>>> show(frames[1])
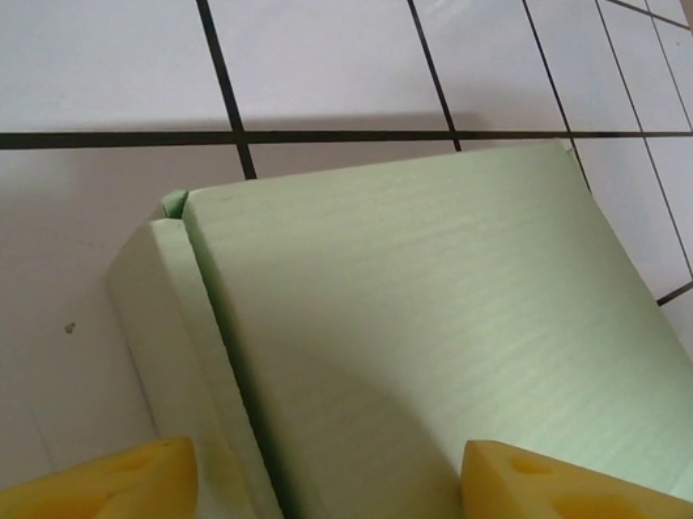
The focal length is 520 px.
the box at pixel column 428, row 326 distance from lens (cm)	10.9
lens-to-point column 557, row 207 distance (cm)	16.3
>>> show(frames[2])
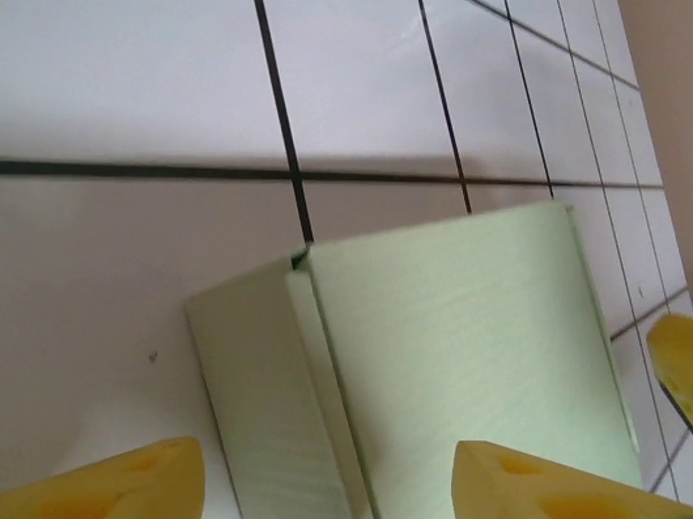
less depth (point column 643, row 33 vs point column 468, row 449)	point column 468, row 449
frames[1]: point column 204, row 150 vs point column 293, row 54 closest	point column 204, row 150
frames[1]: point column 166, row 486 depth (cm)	7.6
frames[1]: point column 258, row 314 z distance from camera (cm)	8.7
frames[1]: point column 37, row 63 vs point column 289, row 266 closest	point column 289, row 266
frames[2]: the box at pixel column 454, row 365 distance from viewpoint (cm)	12.2
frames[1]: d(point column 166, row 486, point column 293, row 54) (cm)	13.9
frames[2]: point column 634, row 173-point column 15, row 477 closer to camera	point column 15, row 477
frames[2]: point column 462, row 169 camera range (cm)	23.3
